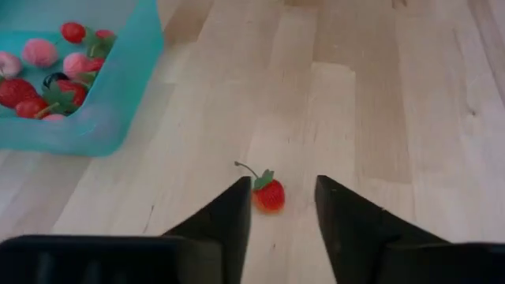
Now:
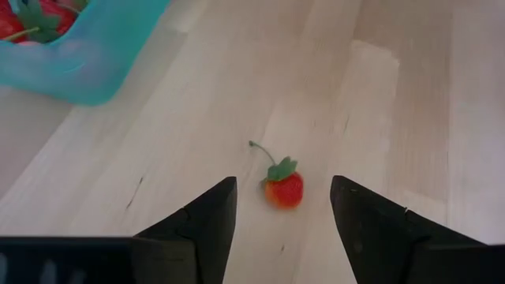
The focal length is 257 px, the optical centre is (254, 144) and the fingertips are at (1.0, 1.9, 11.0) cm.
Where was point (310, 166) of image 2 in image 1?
[289, 173]
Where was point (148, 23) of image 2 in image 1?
[142, 81]
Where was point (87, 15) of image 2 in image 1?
[96, 86]
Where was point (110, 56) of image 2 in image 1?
[116, 114]
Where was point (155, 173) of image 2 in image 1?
[163, 200]
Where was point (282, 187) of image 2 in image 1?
[265, 194]
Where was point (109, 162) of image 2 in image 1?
[125, 197]
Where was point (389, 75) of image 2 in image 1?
[348, 86]
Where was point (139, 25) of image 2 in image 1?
[135, 85]
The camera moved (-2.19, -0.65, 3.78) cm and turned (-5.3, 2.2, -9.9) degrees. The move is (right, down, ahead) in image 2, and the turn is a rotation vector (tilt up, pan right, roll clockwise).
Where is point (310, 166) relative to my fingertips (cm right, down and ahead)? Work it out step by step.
Same point in image 1: (289, 173)
Lens distortion: small
Corrected for the turn = (289, 173) rotated by (5.3, -2.2, 9.9) degrees = (275, 154)
Parallax in x = 275 − 310 = -35 px
Pixels from centre = 275 − 254 = 21 px
Depth = (focal length × move right − pixels from centre × move ahead) ÷ parallax = (257 × (-2.19) − 21 × 3.78) ÷ (-35) = (-562.83 − 79.38) ÷ (-35) = -642.21 ÷ (-35) = 18.3 cm
Right of the camera = (x − centre x) × depth ÷ focal length = (310 − 254) × 18.3 ÷ 257 = 4.0 cm
Down from the camera = (y − centre y) × depth ÷ focal length = (166 − 144) × 18.3 ÷ 257 = 1.6 cm
From the fingertips = (right, down, depth) − fingertips = (4.0, 1.6, 18.3) − (1.0, 1.9, 11.0) = (3.0, -0.3, 7.3) cm
Would the fingertips close on that exact spot? no
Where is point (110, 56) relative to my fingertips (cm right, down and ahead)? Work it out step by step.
Same point in image 1: (116, 114)
Lens distortion: small
Corrected for the turn = (116, 114) rotated by (5.3, -2.2, 9.9) degrees = (110, 63)
Parallax in y = 63 − 56 = 7 px, too small to triangulate
Depth ≈ 17.1 cm
Right of the camera ≈ -9.8 cm
Down from the camera ≈ -6.0 cm
From the fingertips = (right, down, depth) − fingertips = (-9.8, -6.0, 17.1) − (1.0, 1.9, 11.0) = (-10.8, -7.9, 6.1) cm
Would the fingertips close on that exact spot? no
